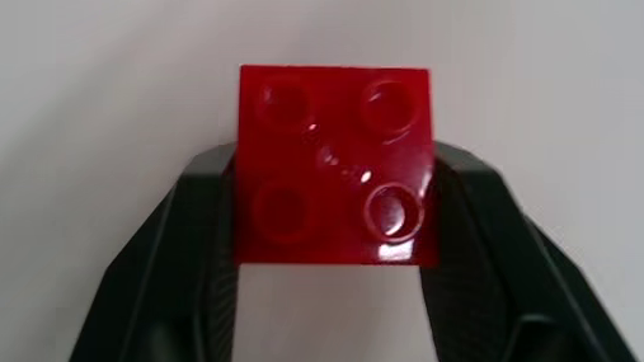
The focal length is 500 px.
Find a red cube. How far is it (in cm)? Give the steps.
Pixel: (334, 163)
Opposite edges: (235, 164), (433, 167)
Apparent size = √((433 - 235)² + (167 - 164)²) = 198 px
Physical size ≈ 3.2 cm
Distance = focal length · physical size / apparent size = 500 · 3.2 / 198 = 8.1 cm
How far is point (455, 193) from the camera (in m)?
0.074
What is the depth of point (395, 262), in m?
0.078
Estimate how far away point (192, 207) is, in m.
0.069
